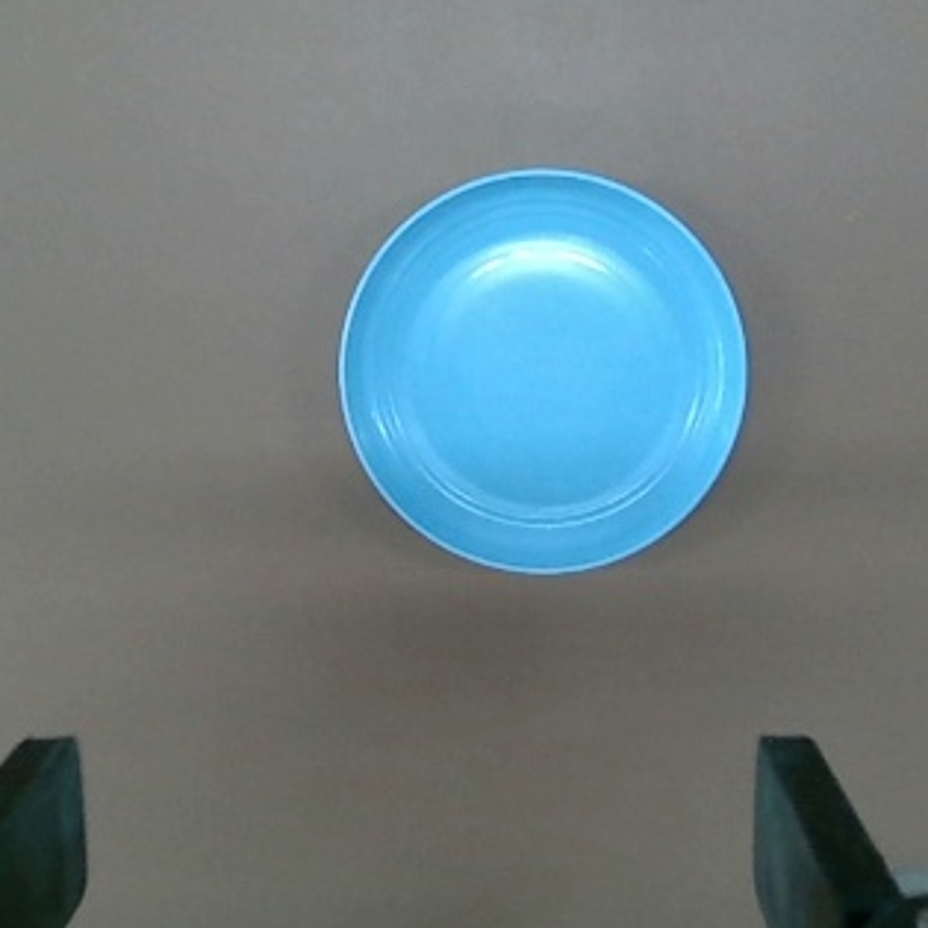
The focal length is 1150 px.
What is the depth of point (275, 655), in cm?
59.6
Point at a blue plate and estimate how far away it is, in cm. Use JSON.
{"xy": [540, 334], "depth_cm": 57.1}
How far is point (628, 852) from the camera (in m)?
0.597
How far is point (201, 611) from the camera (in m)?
0.596
